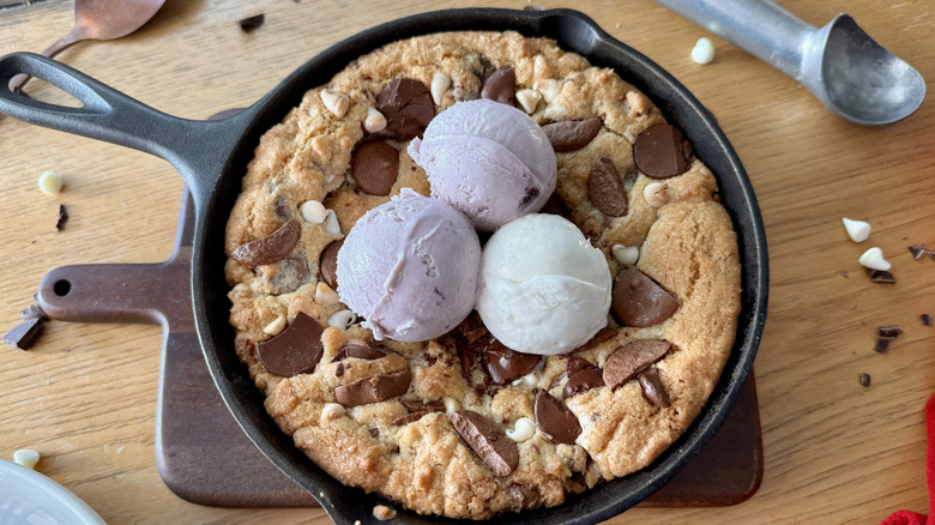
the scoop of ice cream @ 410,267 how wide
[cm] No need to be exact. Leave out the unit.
6
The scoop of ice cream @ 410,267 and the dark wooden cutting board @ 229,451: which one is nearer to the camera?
scoop of ice cream
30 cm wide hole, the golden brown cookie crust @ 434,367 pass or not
yes
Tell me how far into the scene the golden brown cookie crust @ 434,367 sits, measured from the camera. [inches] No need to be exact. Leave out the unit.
16
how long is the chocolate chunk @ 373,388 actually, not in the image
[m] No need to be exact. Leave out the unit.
0.03
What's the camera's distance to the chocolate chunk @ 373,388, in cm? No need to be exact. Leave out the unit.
39
